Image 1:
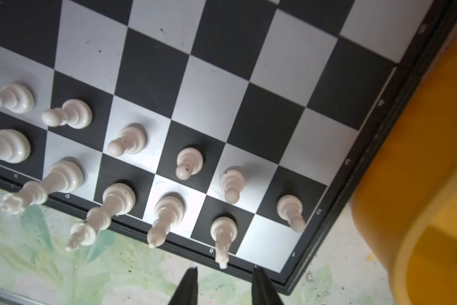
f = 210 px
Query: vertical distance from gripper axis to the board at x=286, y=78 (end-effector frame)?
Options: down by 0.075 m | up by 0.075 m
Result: up by 0.075 m
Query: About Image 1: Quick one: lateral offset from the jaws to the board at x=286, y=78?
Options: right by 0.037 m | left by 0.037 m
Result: right by 0.037 m
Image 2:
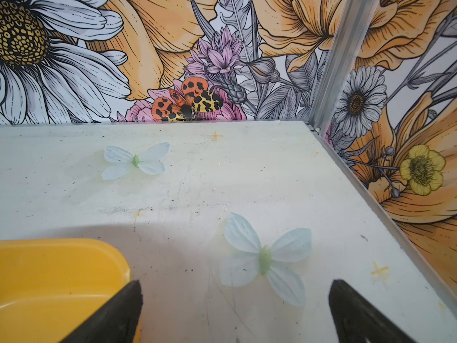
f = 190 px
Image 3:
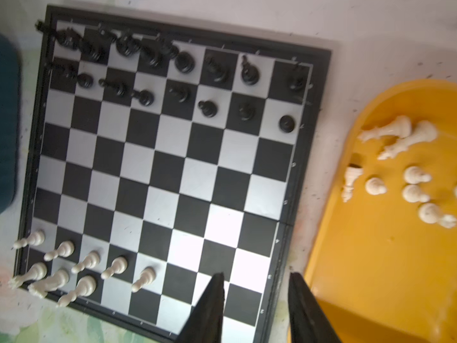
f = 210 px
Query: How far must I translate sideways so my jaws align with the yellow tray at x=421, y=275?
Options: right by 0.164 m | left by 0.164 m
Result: right by 0.164 m
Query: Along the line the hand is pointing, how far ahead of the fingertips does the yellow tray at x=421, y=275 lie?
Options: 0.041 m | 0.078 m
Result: 0.078 m
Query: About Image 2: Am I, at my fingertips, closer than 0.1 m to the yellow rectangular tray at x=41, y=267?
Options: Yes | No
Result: No
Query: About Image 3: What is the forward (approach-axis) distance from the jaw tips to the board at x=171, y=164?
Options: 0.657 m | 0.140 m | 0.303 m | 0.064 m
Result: 0.140 m
